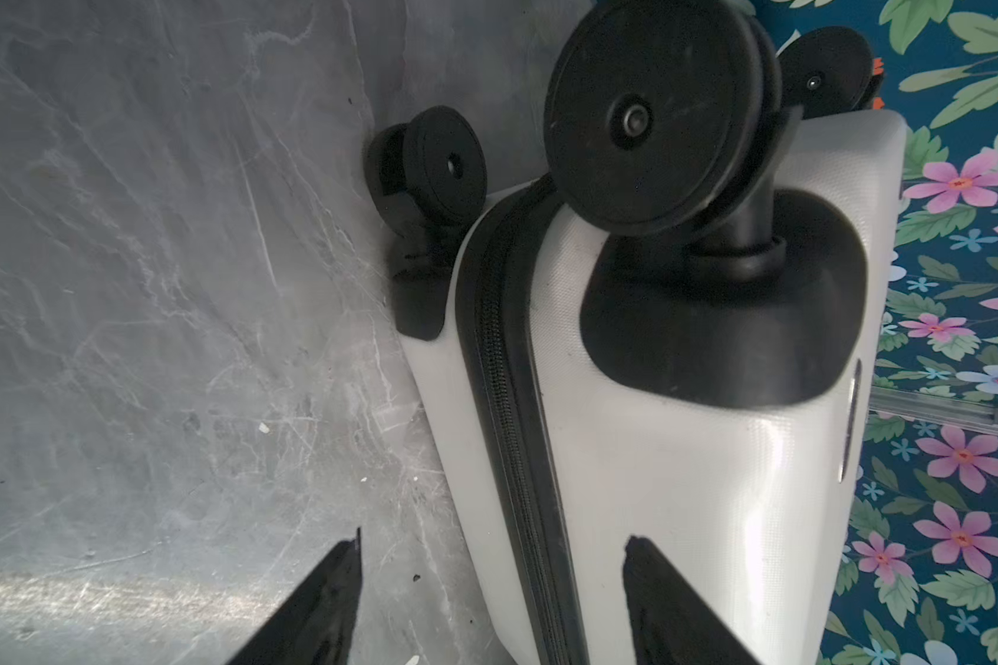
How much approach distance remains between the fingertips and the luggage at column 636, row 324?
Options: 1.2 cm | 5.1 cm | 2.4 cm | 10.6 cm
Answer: 5.1 cm
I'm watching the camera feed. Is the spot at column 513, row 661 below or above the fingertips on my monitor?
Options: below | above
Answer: below
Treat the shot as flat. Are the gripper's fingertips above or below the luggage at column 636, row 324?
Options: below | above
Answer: below
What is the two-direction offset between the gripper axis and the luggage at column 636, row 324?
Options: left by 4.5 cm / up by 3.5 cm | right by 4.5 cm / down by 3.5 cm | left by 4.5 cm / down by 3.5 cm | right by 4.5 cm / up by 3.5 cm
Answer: right by 4.5 cm / up by 3.5 cm
